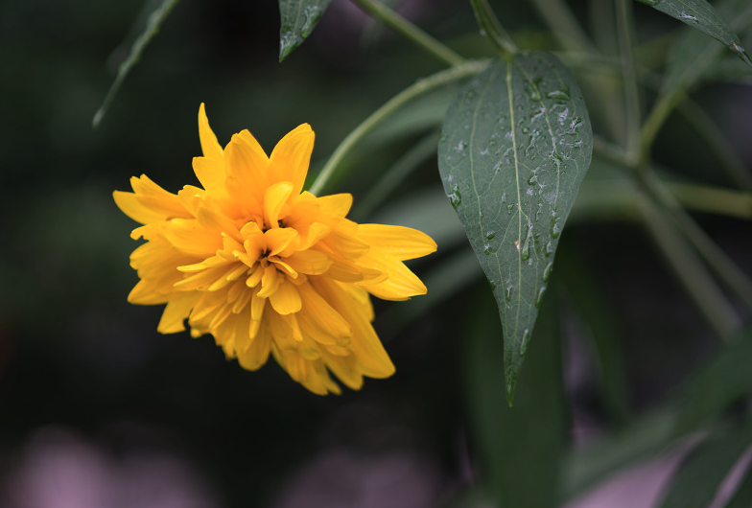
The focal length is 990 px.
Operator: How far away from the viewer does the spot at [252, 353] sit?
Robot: 22.7 centimetres.
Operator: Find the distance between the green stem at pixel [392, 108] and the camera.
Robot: 22.6 centimetres.
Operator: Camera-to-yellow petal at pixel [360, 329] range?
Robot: 22.6 centimetres.
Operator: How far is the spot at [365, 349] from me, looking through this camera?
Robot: 22.7 centimetres.
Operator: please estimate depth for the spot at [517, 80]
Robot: 21.7 centimetres.
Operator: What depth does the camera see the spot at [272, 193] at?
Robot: 21.0 centimetres.
